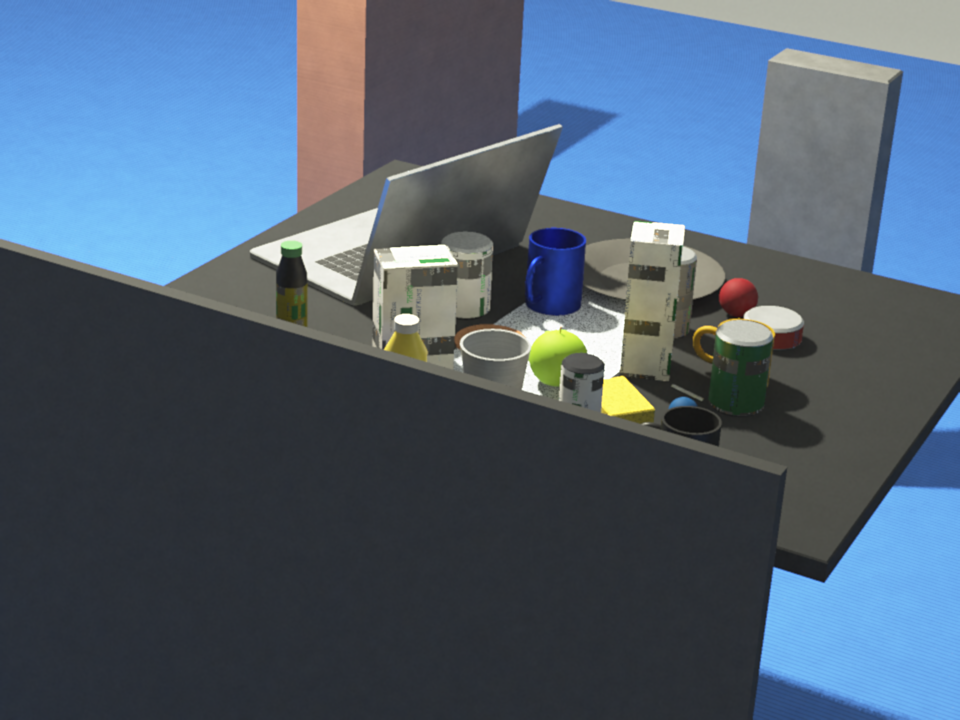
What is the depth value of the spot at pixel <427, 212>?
2.62 meters.
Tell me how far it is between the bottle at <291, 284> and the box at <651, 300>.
0.49 meters.
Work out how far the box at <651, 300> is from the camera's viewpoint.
2.42 meters.
